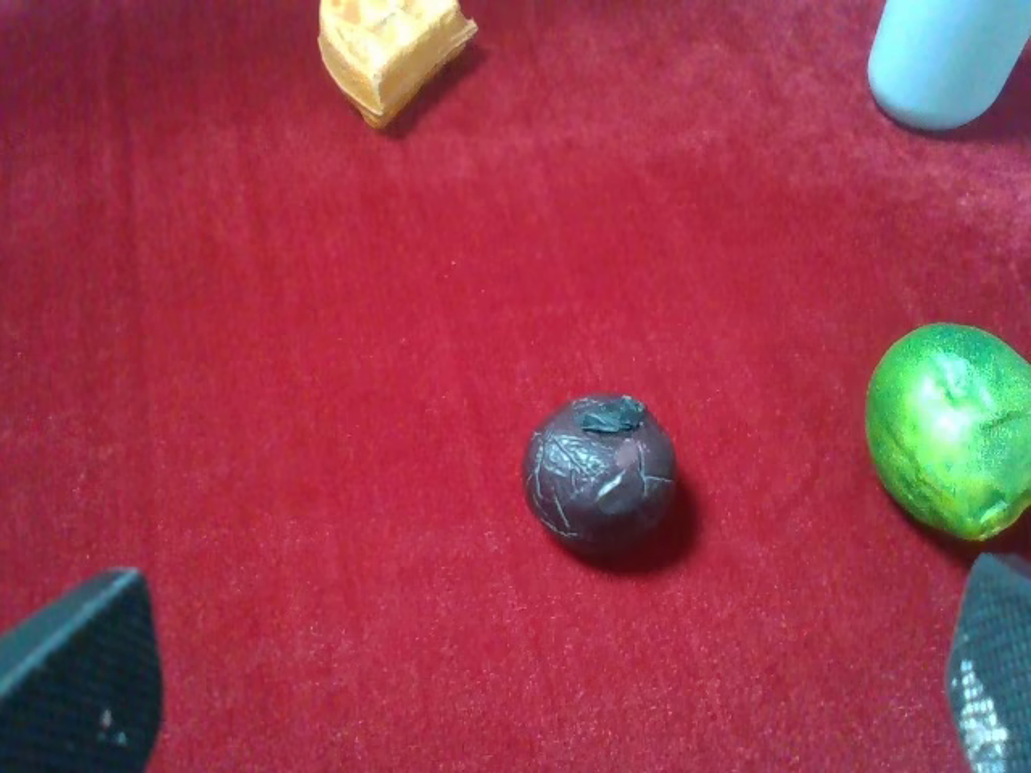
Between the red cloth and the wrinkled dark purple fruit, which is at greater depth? red cloth
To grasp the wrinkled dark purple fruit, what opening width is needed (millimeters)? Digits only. 59
